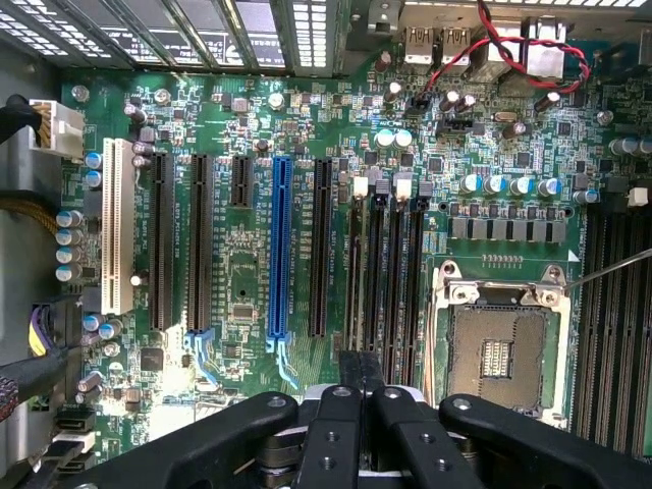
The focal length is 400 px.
How far off is the surface at 175,175 from whoever took this picture, in millimetres? Roughly is fine. Say it as you would aloud. Two hundred four millimetres.
Given the silver processor socket seen at 499,351 and the surface at 94,49, return the one farther from the camera. The silver processor socket seen at 499,351.
How far back from the lens is the surface at 602,296, in millimetres? Roughly is fine. Say it as you would aloud. Two hundred eleven millimetres.
